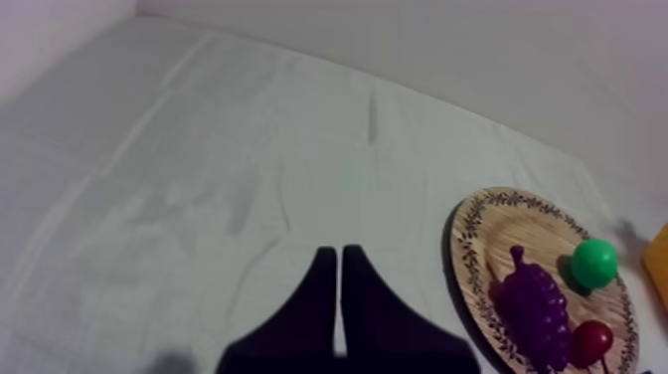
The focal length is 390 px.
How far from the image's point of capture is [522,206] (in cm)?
48.3

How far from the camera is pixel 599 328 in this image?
11.29 inches

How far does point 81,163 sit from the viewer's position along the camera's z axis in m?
0.35

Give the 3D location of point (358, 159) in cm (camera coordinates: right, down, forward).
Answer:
(3.0, -3.7, 46.6)

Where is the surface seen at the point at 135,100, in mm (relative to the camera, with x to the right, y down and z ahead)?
(-257, -116, 442)

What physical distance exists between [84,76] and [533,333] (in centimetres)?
62.9

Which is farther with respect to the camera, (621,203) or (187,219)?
(621,203)

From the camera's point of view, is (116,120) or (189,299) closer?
(189,299)

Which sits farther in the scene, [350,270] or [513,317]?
[513,317]

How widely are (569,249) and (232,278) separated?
42.6 cm

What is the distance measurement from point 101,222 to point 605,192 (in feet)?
2.74

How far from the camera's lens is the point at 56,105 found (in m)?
0.40

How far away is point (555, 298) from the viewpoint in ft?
0.96

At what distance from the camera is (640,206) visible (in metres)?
0.66

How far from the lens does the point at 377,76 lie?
25.91 inches

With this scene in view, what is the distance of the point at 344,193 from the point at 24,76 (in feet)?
1.59

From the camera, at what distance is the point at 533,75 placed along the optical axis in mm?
605

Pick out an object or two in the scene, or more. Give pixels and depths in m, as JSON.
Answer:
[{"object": "board", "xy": [478, 249], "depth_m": 0.393}]
